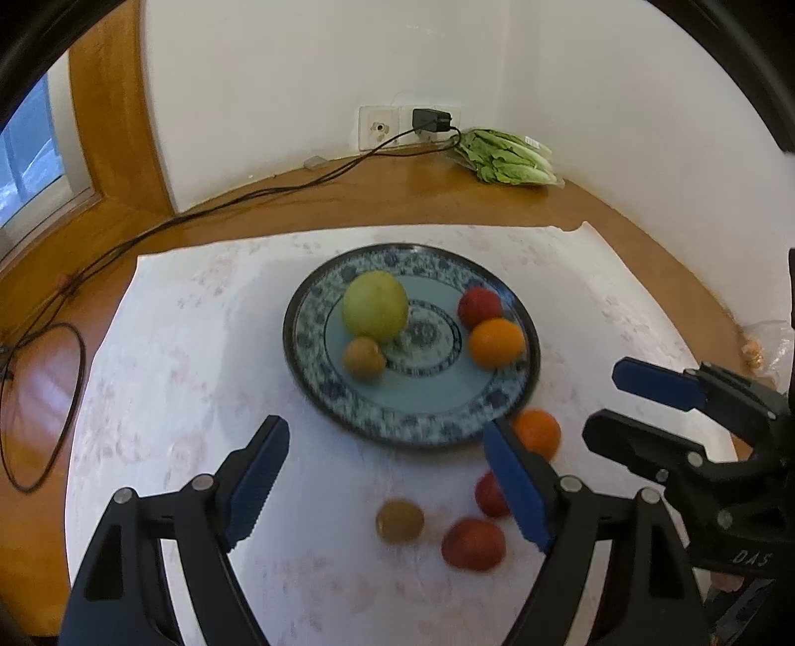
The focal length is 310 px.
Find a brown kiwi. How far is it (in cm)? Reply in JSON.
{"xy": [364, 359], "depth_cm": 17.3}
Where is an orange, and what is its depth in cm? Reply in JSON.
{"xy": [497, 343], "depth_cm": 18.0}
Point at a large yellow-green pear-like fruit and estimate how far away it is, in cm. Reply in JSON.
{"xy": [375, 304], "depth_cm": 17.7}
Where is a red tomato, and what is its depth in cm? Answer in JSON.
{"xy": [480, 307], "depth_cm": 19.9}
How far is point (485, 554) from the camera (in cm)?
10.7
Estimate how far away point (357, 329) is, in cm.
18.3
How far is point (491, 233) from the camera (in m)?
0.32
